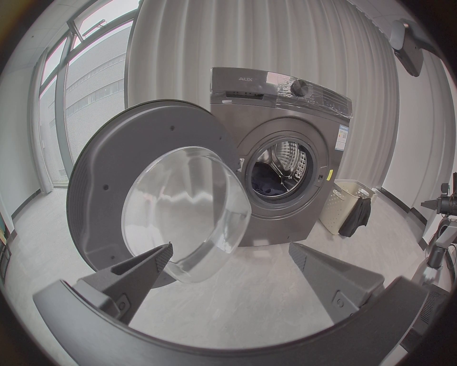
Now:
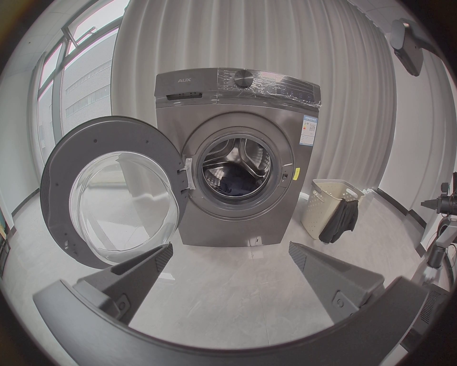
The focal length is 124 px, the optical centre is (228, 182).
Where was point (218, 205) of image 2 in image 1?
[261, 204]
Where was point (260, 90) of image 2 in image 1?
[312, 100]
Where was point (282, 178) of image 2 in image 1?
[318, 178]
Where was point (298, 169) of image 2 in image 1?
[331, 170]
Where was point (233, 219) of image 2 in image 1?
[272, 217]
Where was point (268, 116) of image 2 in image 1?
[314, 123]
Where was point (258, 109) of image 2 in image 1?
[308, 117]
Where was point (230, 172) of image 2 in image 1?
[259, 172]
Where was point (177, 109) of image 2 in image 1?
[236, 107]
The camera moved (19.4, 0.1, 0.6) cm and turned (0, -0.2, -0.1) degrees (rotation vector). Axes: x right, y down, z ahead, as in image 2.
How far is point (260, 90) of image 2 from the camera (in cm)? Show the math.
Same point in image 1: (312, 100)
Lens distortion: too large to triangulate
Estimated depth: about 32.6 cm
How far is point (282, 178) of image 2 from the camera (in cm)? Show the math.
Same point in image 1: (318, 178)
Lens distortion: too large to triangulate
Estimated depth: about 48.7 cm
